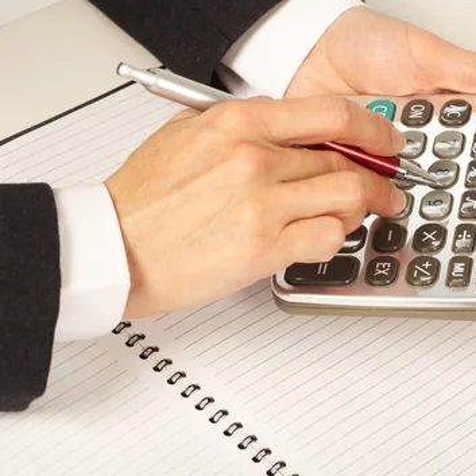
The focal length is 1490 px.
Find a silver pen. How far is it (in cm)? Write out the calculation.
Position in the image: (213, 95)
Edge pixels: (119, 68), (437, 184)
Apparent size = sqrt((437 - 119)^2 + (184 - 68)^2) = 338 px
Actual size: about 13.8 cm
Depth = focal length * actual size / apparent size = 1490 * 13.8 / 338 = 60.8 cm
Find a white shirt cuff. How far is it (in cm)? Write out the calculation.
Position in the image: (89, 263)
Edge pixels: (88, 186), (92, 336)
Apparent size = sqrt((92 - 88)^2 + (336 - 186)^2) = 150 px
Actual size: about 5.9 cm
Depth = focal length * actual size / apparent size = 1490 * 5.9 / 150 = 58.6 cm
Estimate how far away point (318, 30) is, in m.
0.691
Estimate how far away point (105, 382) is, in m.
0.599
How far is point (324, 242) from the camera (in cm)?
58.4
